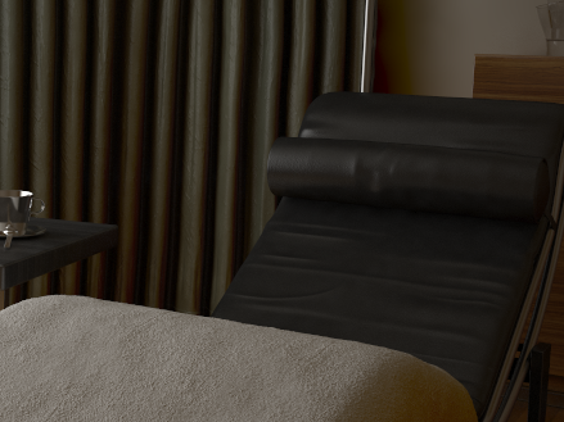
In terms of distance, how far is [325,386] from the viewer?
1379 mm

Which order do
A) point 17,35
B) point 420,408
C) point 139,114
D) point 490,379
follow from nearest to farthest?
point 420,408 → point 490,379 → point 17,35 → point 139,114

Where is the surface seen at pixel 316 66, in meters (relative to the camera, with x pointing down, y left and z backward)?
(-0.43, -0.10, -3.36)

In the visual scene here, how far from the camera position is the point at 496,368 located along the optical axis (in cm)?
205

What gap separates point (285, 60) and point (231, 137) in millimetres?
286

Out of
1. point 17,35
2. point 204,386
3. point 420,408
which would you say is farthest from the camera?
point 17,35

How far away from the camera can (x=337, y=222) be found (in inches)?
95.7

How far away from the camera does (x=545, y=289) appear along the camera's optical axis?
2.38 m

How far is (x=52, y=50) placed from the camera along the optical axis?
300 centimetres

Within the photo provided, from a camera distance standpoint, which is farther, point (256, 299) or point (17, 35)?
point (17, 35)

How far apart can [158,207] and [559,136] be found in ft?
4.18

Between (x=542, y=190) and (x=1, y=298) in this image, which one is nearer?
(x=542, y=190)

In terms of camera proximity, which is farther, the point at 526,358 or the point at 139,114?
the point at 139,114

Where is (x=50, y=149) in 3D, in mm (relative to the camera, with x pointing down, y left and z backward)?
(-168, 629, -3042)

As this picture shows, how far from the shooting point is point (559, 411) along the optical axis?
9.92ft

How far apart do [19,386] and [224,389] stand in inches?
10.4

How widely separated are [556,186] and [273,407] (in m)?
1.22

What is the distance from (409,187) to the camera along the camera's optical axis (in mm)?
2328

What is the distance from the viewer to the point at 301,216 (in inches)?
97.2

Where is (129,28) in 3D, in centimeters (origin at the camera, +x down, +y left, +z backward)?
(-51, 43, -314)

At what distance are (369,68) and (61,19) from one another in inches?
34.2

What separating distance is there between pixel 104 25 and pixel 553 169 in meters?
1.32

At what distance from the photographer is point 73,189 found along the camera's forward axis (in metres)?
3.10
